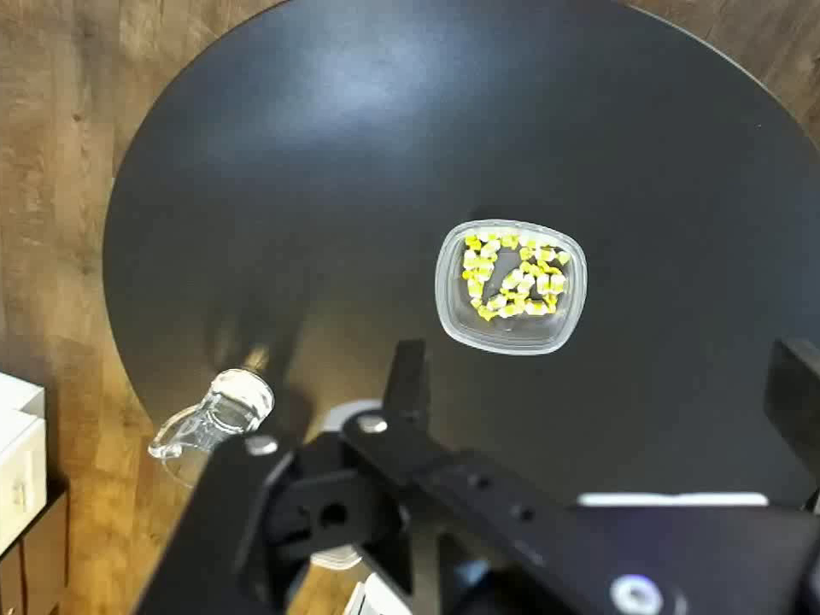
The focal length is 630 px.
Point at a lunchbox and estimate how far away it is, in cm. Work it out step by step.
Location: (509, 330)
Endpoints: (435, 280), (586, 294)
Apparent size = sqrt((586 - 435)^2 + (294 - 280)^2) = 152 px
True size: about 17.8 cm
Distance from the camera = focal length * true size / apparent size = 630 * 17.8 / 152 = 73.8 cm
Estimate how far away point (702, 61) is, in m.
0.623
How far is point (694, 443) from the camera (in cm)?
88.0
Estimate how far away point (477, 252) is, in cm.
75.1
